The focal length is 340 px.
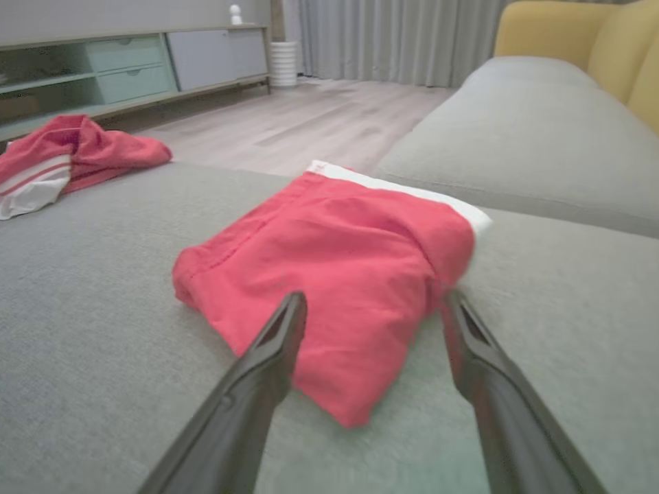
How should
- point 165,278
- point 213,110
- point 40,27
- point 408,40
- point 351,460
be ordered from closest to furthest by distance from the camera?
point 351,460 → point 165,278 → point 40,27 → point 213,110 → point 408,40

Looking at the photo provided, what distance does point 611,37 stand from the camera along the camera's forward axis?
1537 mm

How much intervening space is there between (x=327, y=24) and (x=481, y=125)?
3.608 metres

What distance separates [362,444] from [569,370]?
119 millimetres

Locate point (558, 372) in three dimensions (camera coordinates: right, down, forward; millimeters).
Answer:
(123, 68, 164)

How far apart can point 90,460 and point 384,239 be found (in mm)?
175

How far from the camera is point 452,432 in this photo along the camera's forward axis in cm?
14.4

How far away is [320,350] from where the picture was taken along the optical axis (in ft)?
0.511

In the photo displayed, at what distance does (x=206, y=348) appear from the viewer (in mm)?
201

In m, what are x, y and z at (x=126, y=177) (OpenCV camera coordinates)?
(-0.257, -0.088, 0.467)

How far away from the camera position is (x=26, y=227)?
1.163ft

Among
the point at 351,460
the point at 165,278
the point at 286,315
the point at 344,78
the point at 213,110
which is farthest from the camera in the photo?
the point at 344,78

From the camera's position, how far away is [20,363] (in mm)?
208

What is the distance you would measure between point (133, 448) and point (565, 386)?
21.5 centimetres

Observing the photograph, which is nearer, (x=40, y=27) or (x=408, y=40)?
(x=40, y=27)

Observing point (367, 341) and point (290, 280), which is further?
point (290, 280)

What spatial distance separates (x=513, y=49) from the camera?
2.273 meters

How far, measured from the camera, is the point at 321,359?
0.153m

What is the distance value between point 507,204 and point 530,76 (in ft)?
3.951

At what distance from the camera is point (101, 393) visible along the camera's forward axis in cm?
18.4

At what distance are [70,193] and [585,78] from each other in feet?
5.902

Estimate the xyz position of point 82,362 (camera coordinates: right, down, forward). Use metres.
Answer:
(-0.142, 0.067, 0.203)

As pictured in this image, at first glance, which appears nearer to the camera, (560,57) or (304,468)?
(304,468)
